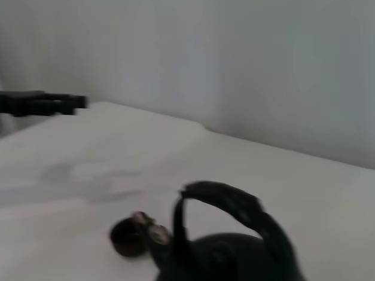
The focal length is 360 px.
distance the surface at (x=49, y=144) and the teacup at pixel (x=125, y=238)
A. 107 mm
B. 53 mm
C. 218 mm
D. 441 mm
D. 441 mm
So how far away from us is the teacup at pixel (x=125, y=238) in this picture?
A. 437 mm
B. 210 mm
C. 101 mm
D. 909 mm
A. 437 mm
In this picture, how far from the camera is the surface at (x=69, y=72)?
A. 679 mm
B. 1115 mm
B. 1115 mm
Report the depth value at the surface at (x=224, y=169).
A. 299 mm
B. 150 mm
C. 596 mm
C. 596 mm
Is the surface at (x=187, y=30) in excess of 1500 mm from the lens?
A. Yes
B. No
B. No
Identify the one closer to the camera: the surface at (x=49, y=144) or the surface at (x=278, y=28).
A. the surface at (x=49, y=144)
B. the surface at (x=278, y=28)
B. the surface at (x=278, y=28)
Give me the depth of the surface at (x=239, y=139).
A. 3178 mm
B. 699 mm
C. 328 mm
D. 1490 mm
B. 699 mm
